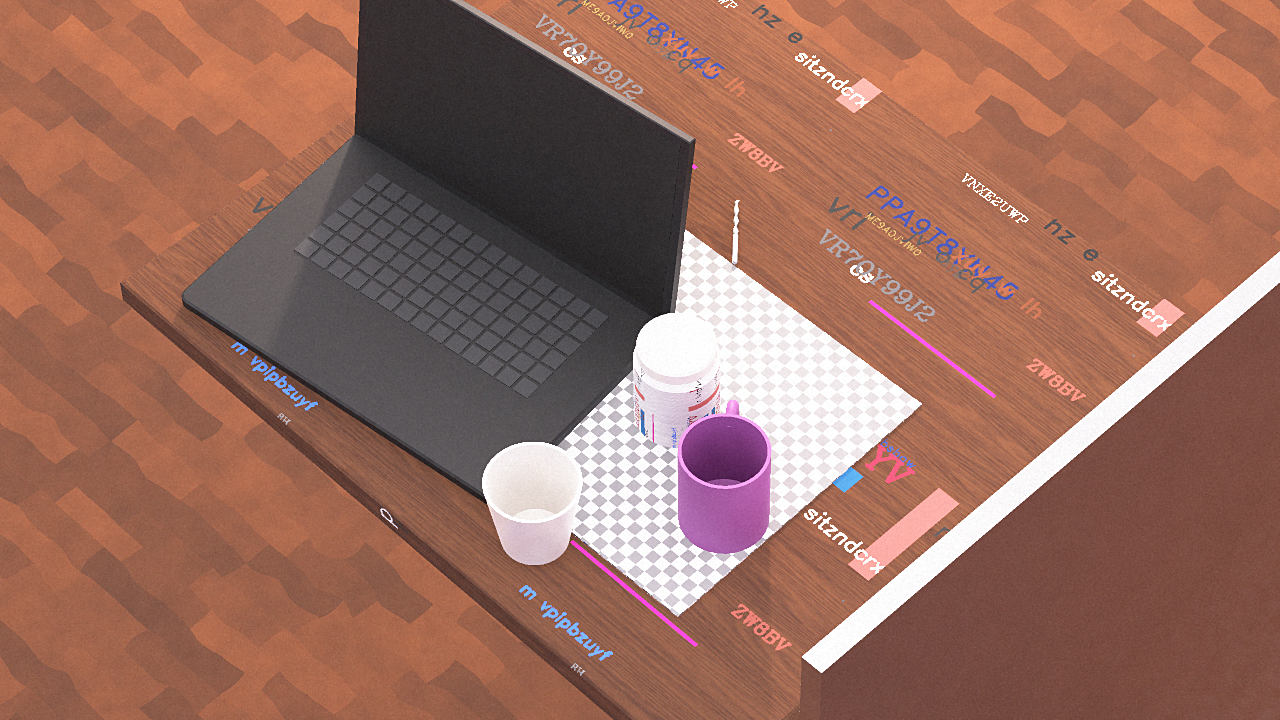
which nearer the laptop @ 464,243 or the spot at pixel 223,198: The laptop @ 464,243.
real distance the laptop @ 464,243 to the mug @ 724,482: 1.1 ft.
depth at the cup @ 533,500: 11.6 ft.
